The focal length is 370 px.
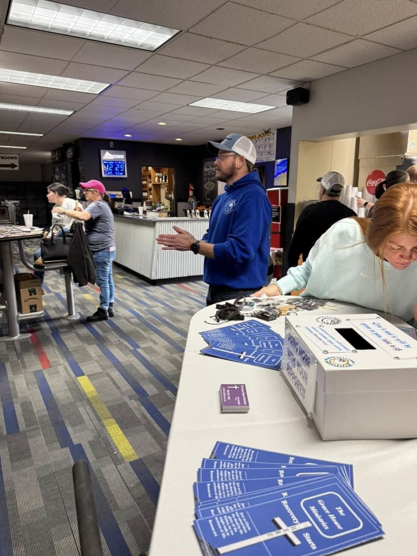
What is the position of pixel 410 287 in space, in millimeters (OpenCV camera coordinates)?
(762, 37, 1396)

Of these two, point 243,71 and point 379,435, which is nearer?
point 379,435

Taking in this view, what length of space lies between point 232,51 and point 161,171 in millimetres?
8488

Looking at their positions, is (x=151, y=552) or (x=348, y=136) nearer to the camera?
(x=151, y=552)

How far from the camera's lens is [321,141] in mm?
4892

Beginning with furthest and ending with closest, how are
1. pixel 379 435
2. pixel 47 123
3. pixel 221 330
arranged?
pixel 47 123 → pixel 221 330 → pixel 379 435

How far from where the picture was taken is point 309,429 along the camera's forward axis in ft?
2.74

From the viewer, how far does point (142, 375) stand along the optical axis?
2.81 m

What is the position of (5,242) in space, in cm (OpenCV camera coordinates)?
(-180, -32, 332)

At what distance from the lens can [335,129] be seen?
4.27 metres

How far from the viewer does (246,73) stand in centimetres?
412

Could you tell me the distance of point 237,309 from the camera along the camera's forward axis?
60.2 inches

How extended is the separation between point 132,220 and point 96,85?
206 cm

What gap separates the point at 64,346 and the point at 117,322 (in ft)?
2.44

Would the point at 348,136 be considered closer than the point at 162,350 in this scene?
No

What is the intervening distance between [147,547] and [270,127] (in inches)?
299

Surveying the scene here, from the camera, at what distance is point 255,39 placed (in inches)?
126

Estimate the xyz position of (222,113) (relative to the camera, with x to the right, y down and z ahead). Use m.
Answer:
(0.23, -2.74, 6.18)

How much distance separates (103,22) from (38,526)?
3454 millimetres

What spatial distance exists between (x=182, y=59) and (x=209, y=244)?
8.68 feet

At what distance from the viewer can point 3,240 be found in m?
3.15

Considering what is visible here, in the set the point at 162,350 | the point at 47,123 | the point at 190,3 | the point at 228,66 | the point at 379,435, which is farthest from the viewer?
the point at 47,123

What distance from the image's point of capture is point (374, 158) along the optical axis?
15.9ft
